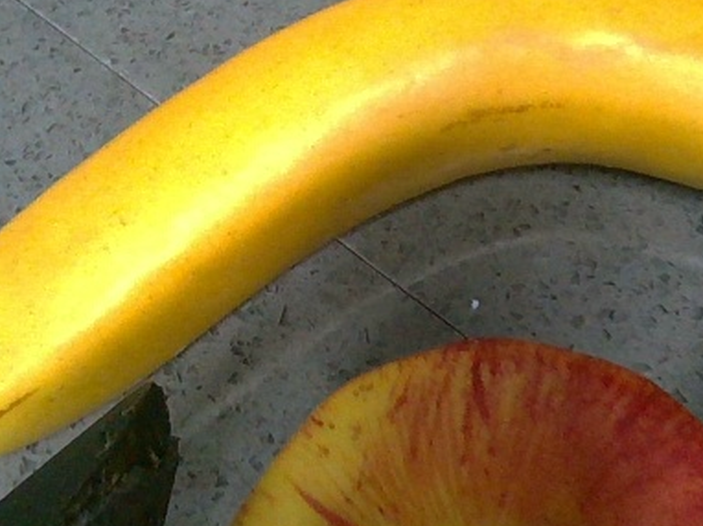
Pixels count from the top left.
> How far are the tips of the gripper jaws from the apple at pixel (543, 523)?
About 29 mm
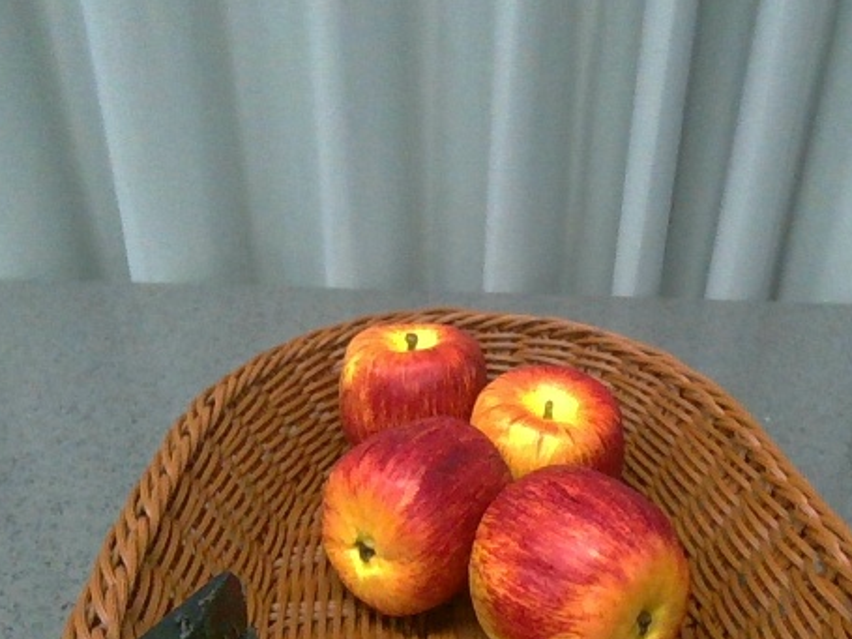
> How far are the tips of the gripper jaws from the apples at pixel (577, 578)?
About 125 mm
